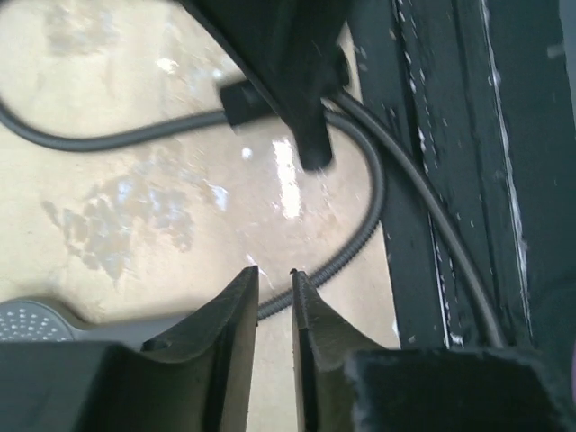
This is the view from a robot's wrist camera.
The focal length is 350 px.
**Question:** How do the spot at (x=381, y=76) and the spot at (x=283, y=419) compare, which is closer to the camera?
(A) the spot at (x=283, y=419)
(B) the spot at (x=381, y=76)
**Answer:** (A)

**Question:** Could you check which is nearer to the camera, the spot at (x=130, y=184) or the spot at (x=485, y=176)?
(A) the spot at (x=485, y=176)
(B) the spot at (x=130, y=184)
**Answer:** (A)

**Question:** depth of the spot at (x=444, y=303)
(A) 465 millimeters
(B) 739 millimeters
(C) 293 millimeters
**Answer:** (C)

**Question:** Could you estimate how far the spot at (x=413, y=309) is from the camera?
(A) 78 millimeters
(B) 40 millimeters
(C) 299 millimeters
(D) 153 millimeters
**Answer:** (C)

**Question:** How far away from the viewer does the spot at (x=208, y=131) sit?
(A) 632 millimeters
(B) 1231 millimeters
(C) 324 millimeters
**Answer:** (C)

